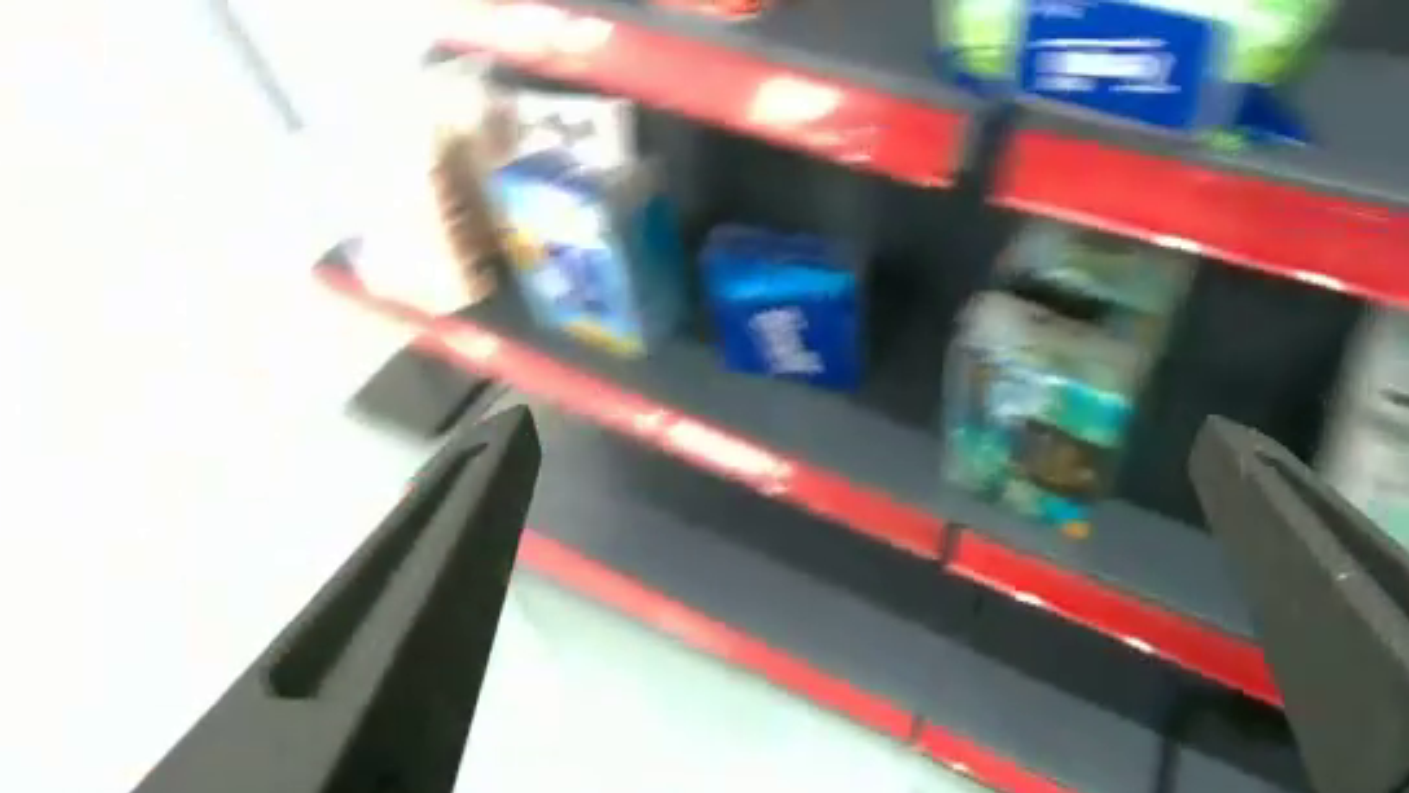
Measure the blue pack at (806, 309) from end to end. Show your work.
Real size ~ 15.6 cm
Opposite edges: (705, 295), (862, 318)
Size in pixels = sqrt((862 - 705)**2 + (318 - 295)**2) = 159 px
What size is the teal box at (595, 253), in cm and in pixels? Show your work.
Real size ~ 20.6 cm
Opposite edges: (573, 163), (621, 354)
Size in pixels = sqrt((621 - 573)**2 + (354 - 163)**2) = 197 px
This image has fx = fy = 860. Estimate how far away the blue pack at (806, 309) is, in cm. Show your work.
Distance from the camera = focal length * real size / size in pixels = 860 * 15.6 / 159 = 84.4 cm
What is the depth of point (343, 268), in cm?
106.3
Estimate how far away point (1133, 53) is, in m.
0.40
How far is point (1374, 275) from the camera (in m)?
0.41
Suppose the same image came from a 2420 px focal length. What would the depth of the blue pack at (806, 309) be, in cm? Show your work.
Distance from the camera = focal length * real size / size in pixels = 2420 * 15.6 / 159 = 237.4 cm
